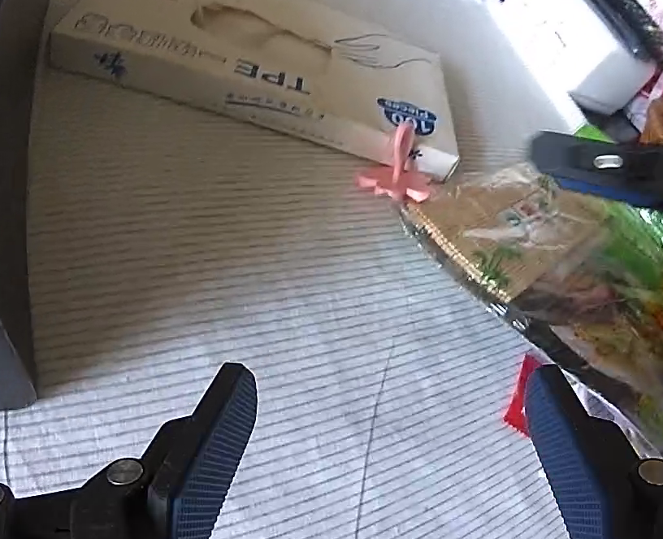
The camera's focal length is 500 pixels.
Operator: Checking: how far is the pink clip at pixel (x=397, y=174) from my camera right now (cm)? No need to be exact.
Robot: 29 cm
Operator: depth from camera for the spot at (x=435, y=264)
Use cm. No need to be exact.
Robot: 28 cm
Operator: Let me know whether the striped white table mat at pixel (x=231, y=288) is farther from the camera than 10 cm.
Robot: yes
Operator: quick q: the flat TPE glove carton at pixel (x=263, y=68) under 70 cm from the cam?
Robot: yes
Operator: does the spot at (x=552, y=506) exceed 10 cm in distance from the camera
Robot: yes
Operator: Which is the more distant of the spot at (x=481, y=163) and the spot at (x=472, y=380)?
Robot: the spot at (x=481, y=163)
